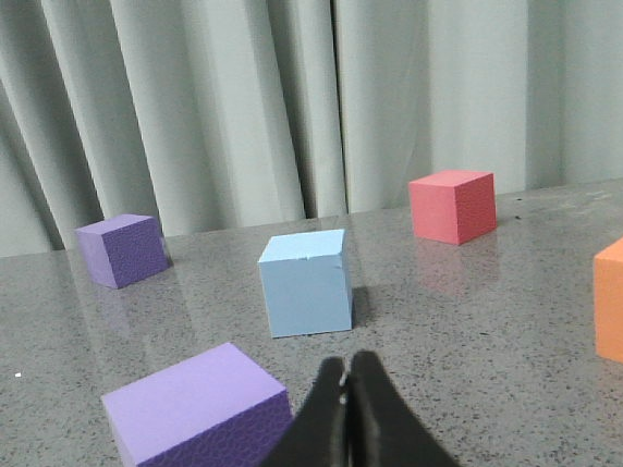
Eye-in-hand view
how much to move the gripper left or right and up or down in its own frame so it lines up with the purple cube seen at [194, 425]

left by 0.061 meters, down by 0.064 meters

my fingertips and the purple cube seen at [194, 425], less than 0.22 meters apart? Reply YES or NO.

YES

